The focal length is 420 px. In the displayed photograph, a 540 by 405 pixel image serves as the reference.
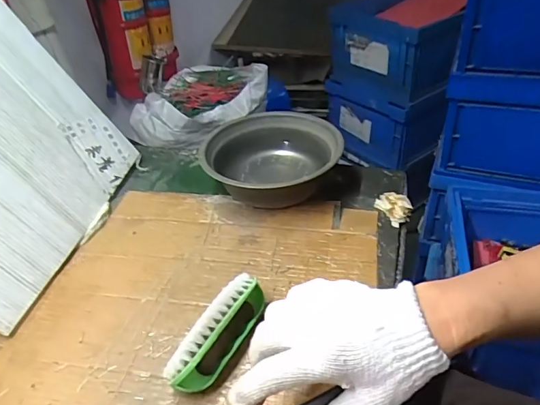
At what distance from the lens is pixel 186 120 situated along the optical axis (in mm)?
917

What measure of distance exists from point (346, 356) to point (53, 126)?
48.4cm

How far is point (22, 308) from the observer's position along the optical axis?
0.446 metres

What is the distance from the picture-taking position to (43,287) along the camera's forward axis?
1.554 ft

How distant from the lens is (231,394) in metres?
0.288

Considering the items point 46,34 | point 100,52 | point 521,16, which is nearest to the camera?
point 521,16

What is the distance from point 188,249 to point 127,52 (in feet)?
3.020

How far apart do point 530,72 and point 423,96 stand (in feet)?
1.648

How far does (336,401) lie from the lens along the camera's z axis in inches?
10.99

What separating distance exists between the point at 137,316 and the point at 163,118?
60.4cm

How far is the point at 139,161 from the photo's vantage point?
25.96 inches

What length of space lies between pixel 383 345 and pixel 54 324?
13.66 inches

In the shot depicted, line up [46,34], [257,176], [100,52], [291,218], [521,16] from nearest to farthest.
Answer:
1. [291,218]
2. [257,176]
3. [521,16]
4. [46,34]
5. [100,52]

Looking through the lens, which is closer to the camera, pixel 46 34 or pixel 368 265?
pixel 368 265

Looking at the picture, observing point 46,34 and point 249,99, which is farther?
point 249,99

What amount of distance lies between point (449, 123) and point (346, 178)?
0.452 metres

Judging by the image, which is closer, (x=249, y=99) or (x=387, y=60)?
(x=249, y=99)

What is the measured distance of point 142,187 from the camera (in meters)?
0.619

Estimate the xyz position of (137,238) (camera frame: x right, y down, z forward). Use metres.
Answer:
(-0.169, 0.046, 0.534)

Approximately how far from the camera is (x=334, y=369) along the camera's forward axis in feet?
0.859

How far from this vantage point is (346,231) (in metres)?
0.511

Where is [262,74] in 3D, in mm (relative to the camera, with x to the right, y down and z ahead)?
(-19, -337, 1106)

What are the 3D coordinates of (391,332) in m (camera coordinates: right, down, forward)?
(0.079, 0.085, 0.269)
